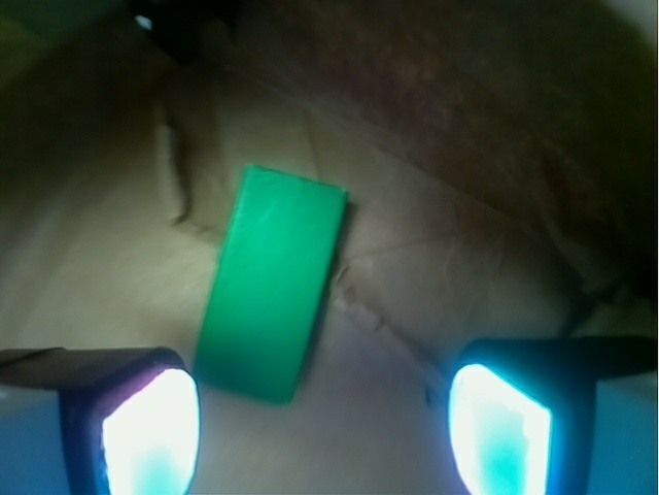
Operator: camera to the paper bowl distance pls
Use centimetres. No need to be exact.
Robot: I can't answer that: there isn't a paper bowl in the photo.
Operator: distance camera pixel x=401, y=234
Use centimetres. No need to be exact.
Robot: about 11 centimetres
Operator: What depth does the camera see pixel x=213, y=213 at in centimetres? No need to be exact.
Robot: about 11 centimetres
